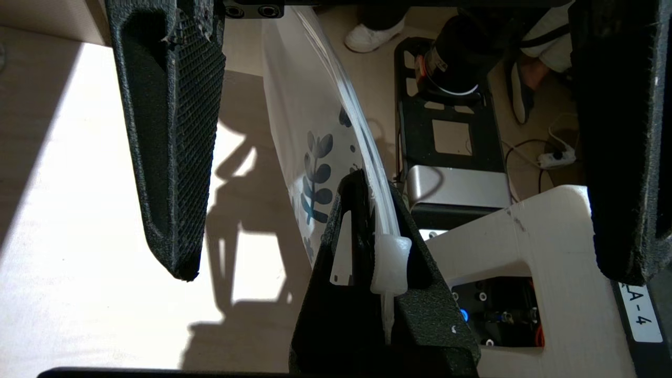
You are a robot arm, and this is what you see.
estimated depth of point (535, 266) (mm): 223
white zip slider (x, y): (390, 263)
